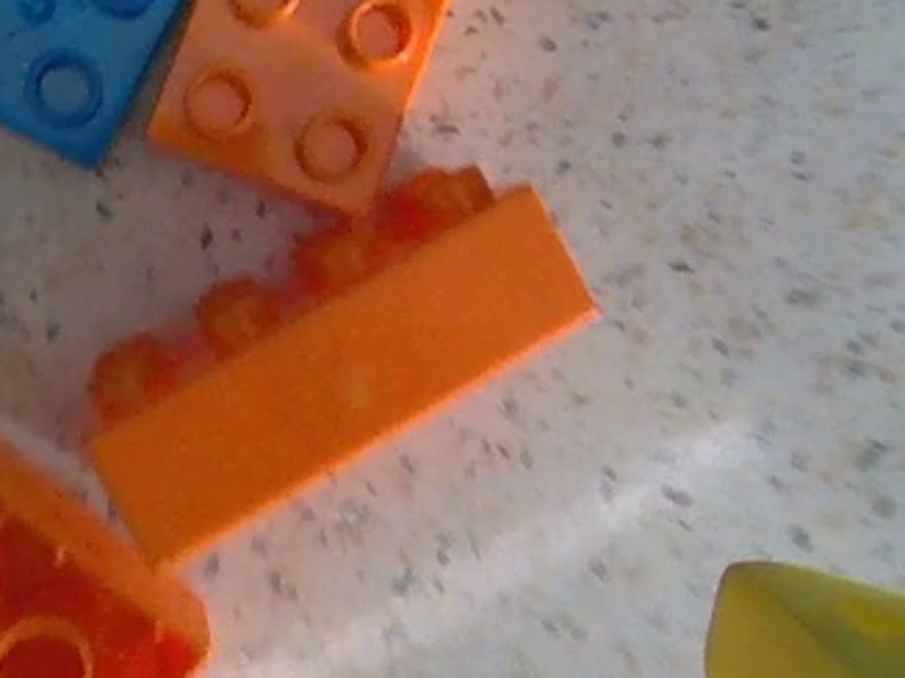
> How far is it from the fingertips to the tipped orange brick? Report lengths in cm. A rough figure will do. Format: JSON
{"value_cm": 4}
